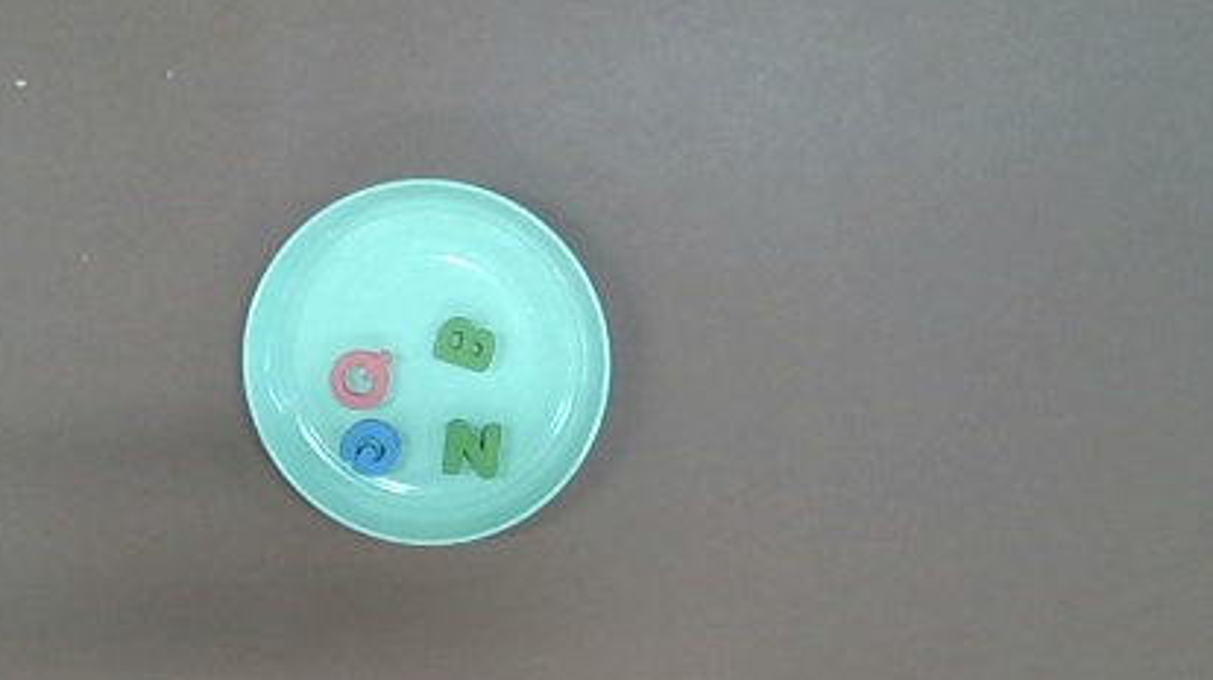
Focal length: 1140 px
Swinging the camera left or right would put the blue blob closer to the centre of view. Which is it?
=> Left
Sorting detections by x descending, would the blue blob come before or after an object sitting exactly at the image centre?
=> After
